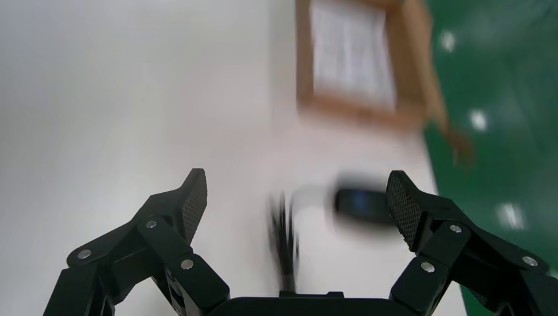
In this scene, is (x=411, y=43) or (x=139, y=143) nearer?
(x=139, y=143)

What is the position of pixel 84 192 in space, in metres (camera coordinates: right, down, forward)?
(-0.191, 0.031, 0.277)

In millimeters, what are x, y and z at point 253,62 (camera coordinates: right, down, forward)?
(-37, -131, 383)

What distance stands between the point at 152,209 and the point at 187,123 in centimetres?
23.7

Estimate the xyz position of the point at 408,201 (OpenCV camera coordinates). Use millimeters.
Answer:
(57, 18, 126)

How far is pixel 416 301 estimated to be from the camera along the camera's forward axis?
7.1 cm

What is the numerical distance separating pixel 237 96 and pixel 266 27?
0.12m

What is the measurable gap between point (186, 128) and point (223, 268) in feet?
0.52

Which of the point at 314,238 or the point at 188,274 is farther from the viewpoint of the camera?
the point at 314,238

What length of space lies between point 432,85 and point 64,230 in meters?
0.49

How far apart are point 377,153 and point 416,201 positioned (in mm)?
279

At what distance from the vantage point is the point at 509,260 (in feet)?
0.29

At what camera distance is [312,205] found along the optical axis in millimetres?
336

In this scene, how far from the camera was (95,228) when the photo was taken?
269 millimetres

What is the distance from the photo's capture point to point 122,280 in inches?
3.70

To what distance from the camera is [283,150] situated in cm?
35.1

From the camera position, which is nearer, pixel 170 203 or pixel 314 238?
pixel 170 203

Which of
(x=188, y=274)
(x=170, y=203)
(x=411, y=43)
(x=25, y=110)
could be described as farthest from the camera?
(x=411, y=43)

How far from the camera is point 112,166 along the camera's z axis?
292mm

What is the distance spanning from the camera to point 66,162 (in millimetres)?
282

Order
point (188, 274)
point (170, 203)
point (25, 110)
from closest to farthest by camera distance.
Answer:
point (188, 274), point (170, 203), point (25, 110)

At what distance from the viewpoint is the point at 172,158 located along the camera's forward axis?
0.31 meters

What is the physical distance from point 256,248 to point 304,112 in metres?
0.18
